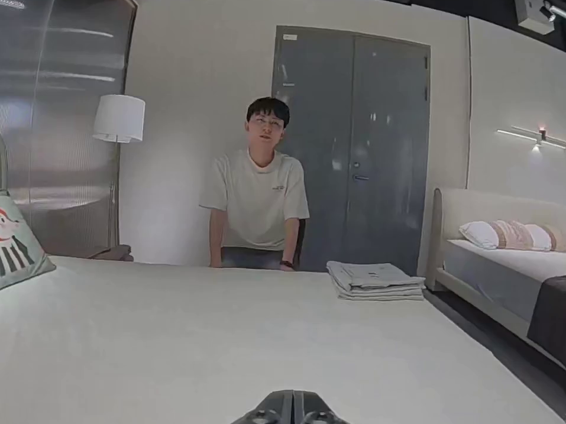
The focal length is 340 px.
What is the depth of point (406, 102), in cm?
276.9
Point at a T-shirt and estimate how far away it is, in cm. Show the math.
Pixel: (257, 198)
Edge pixels: (202, 194), (307, 204)
Size in pixels = sqrt((307 - 202)**2 + (204 - 194)**2) = 105 px
Real size ~ 47.8 cm
Distance = focal length * real size / size in pixels = 340 * 47.8 / 105 = 154.8 cm
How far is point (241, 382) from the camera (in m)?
0.561
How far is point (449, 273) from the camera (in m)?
2.635
